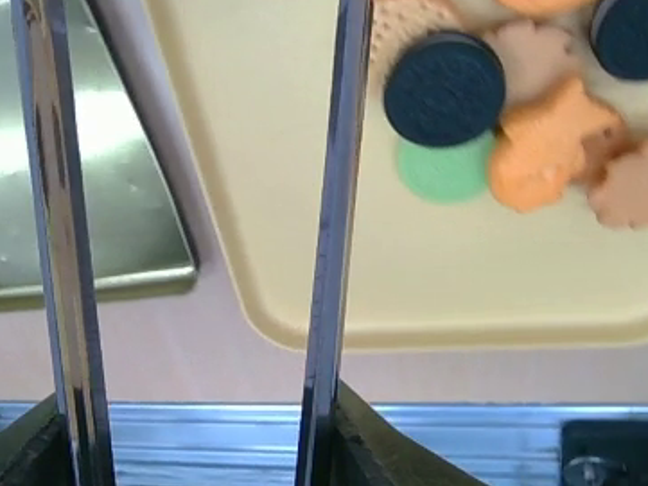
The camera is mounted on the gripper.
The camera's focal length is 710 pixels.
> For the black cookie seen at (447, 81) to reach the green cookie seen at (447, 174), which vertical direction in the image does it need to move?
down
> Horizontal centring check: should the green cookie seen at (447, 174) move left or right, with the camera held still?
left
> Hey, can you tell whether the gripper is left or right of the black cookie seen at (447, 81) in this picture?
left
